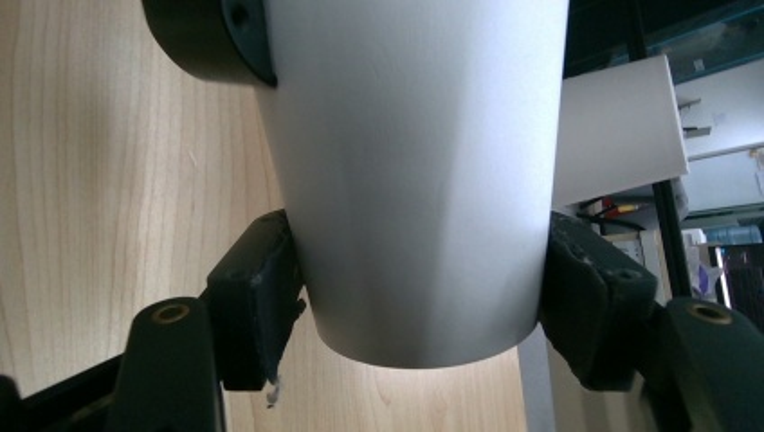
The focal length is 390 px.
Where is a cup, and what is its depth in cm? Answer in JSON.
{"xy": [415, 180], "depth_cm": 6.6}
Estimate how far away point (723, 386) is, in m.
0.050
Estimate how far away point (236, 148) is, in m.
0.225
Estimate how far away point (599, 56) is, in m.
1.294
